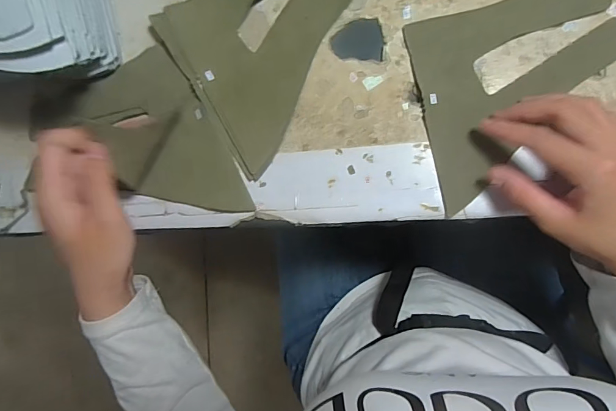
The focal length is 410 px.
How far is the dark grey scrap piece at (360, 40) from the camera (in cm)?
32.2
